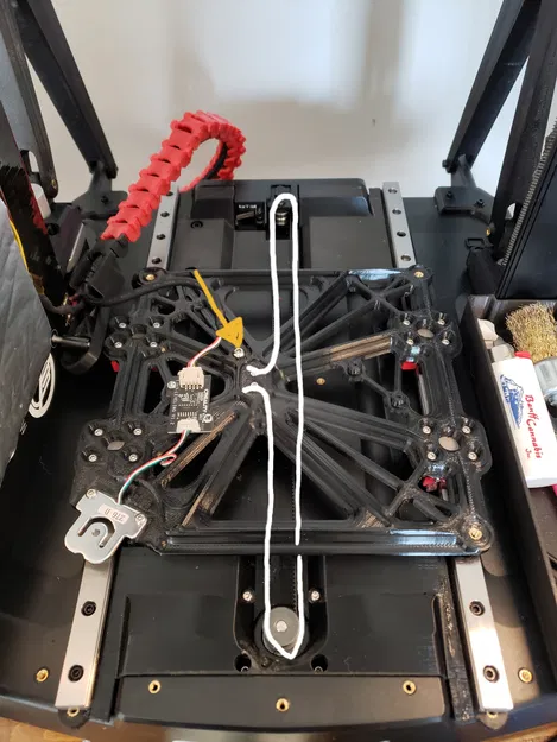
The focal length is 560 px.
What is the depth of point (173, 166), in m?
0.390
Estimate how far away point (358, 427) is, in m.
0.299
